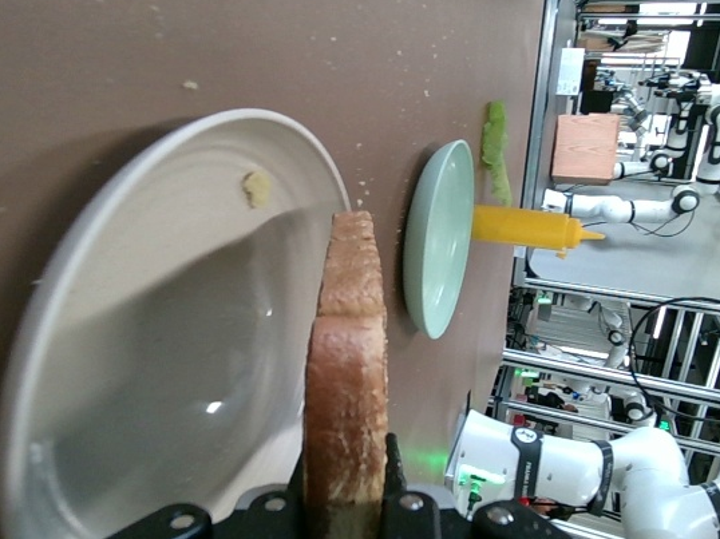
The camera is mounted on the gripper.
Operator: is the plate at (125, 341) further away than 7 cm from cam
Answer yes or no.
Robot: yes
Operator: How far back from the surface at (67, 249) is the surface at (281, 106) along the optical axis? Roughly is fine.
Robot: about 11 cm
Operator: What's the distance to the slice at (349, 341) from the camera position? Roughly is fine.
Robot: about 12 cm
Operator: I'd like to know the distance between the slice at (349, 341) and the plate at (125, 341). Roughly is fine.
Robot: about 9 cm
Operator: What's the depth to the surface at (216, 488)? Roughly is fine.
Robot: about 22 cm
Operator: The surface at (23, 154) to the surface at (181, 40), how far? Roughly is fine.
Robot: about 7 cm
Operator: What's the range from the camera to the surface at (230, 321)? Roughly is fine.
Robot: about 22 cm
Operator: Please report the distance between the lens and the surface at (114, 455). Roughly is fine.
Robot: about 17 cm
